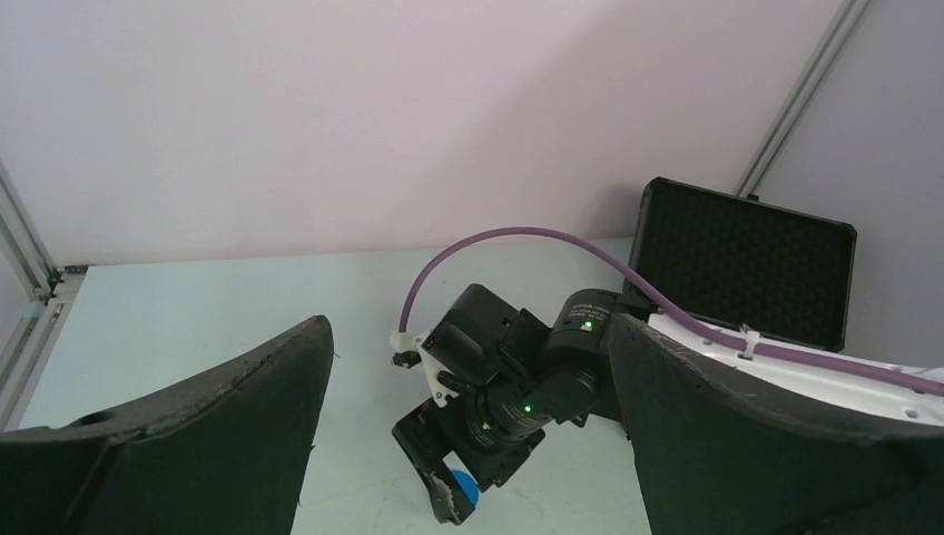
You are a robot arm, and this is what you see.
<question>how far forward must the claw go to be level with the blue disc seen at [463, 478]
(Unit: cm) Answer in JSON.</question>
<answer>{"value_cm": 4.8}</answer>
